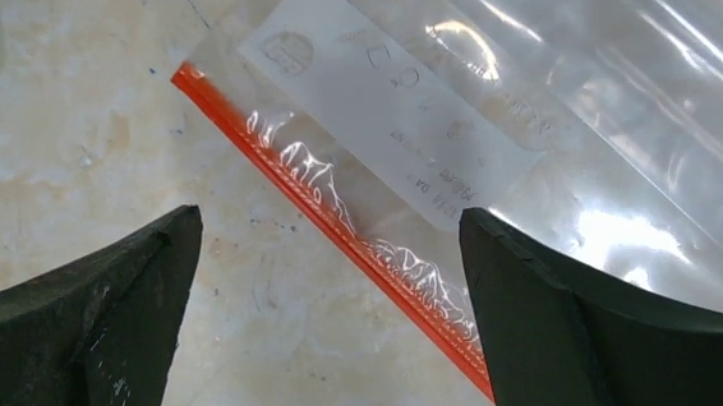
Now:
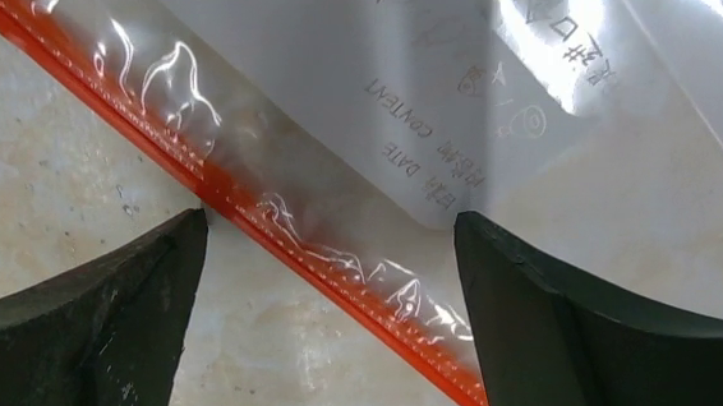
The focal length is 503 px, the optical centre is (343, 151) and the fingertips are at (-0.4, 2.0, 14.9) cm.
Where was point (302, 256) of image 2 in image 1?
[358, 248]
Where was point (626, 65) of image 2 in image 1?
[551, 118]
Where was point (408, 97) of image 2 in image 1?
[417, 140]
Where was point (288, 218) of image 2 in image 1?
[348, 217]
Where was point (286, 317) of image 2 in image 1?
[349, 307]
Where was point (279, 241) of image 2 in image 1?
[343, 237]
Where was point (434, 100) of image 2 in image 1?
[434, 142]
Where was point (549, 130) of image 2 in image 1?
[511, 161]
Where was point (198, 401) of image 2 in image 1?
[284, 386]
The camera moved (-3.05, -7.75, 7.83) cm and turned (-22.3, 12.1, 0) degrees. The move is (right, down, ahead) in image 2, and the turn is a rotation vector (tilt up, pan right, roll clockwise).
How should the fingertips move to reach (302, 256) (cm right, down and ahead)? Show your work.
In image 1: (358, 248)
Lens distortion: small
Corrected for the turn = (358, 248) rotated by (22.3, -12.1, 0) degrees = (249, 49)
Parallax in y = 49 - 256 = -207 px
Pixels from centre = 49 - 151 = -102 px
Depth = (focal length * move down - pixels from centre * move ahead) / parallax = (503 * (-7.75) - (-102) * 7.83) / (-207) = (-3898.25 - (-798.66)) / (-207) = -3099.59 / (-207) = 15.0 cm
Right of the camera = (x - centre x) * depth / focal length = (302 - 343) * 15.0 / 503 = -1.2 cm
Down from the camera = (y - centre y) * depth / focal length = (256 - 151) * 15.0 / 503 = 3.1 cm
From the fingertips = (right, down, depth) - fingertips = (-1.2, 3.1, 15.0) - (-0.4, 2.0, 14.9) = (-0.8, 1.1, 0.1) cm
Between the fingers? yes
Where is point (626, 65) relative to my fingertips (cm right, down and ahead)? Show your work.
In image 1: (551, 118)
Lens distortion: small
Corrected for the turn = (551, 118) rotated by (22.3, -12.1, 0) degrees = (449, -86)
Parallax in x = 449 - 626 = -177 px
Pixels from centre = 449 - 343 = 106 px
Depth = (focal length * move right - pixels from centre * move ahead) / parallax = (503 * (-3.05) - 106 * 7.83) / (-177) = (-1534.15 - 829.98) / (-177) = -2364.13 / (-177) = 13.4 cm
Right of the camera = (x - centre x) * depth / focal length = (626 - 343) * 13.4 / 503 = 7.5 cm
Down from the camera = (y - centre y) * depth / focal length = (65 - 151) * 13.4 / 503 = -2.3 cm
From the fingertips = (right, down, depth) - fingertips = (7.5, -2.3, 13.4) - (-0.4, 2.0, 14.9) = (7.9, -4.3, -1.5) cm
Between the fingers? no
